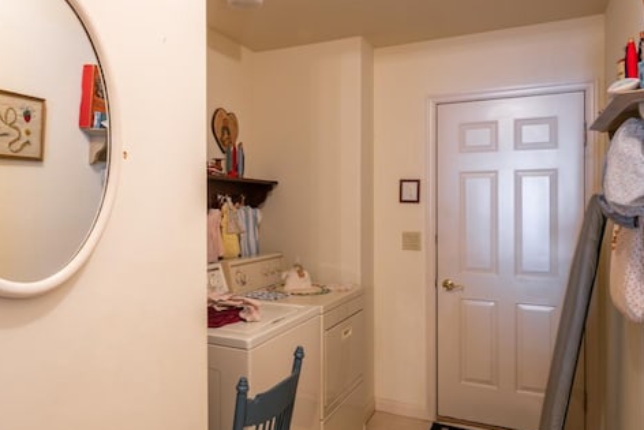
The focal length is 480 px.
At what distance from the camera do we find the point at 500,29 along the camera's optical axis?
298cm

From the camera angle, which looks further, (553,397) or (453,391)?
(453,391)

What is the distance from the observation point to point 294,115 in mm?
3233

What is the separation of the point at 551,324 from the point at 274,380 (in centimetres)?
185

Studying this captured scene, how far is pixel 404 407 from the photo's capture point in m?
3.26

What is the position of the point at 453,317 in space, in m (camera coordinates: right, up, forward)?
(0.85, -0.66, 3.16)

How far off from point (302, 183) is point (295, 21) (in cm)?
101

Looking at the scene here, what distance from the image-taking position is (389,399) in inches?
130

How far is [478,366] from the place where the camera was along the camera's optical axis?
311 centimetres

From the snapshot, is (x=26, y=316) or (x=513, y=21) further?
(x=513, y=21)

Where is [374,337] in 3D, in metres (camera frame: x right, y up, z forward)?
(0.36, -0.84, 3.32)

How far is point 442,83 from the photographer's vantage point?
10.3 ft

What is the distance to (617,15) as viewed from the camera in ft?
7.71

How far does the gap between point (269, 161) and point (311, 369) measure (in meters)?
1.54

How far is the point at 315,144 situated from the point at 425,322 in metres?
1.38

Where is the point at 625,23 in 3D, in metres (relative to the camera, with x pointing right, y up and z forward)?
(1.30, 0.82, 2.14)

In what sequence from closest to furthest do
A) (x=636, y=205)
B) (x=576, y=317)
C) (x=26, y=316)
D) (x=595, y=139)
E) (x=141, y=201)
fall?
(x=26, y=316) → (x=141, y=201) → (x=636, y=205) → (x=576, y=317) → (x=595, y=139)

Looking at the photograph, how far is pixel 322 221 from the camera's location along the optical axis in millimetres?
3157

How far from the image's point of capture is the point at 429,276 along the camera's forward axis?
3.19 m

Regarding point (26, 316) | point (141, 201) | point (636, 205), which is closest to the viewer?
point (26, 316)

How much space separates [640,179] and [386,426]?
2230mm

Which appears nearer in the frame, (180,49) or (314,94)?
(180,49)

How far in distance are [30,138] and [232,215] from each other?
6.80ft
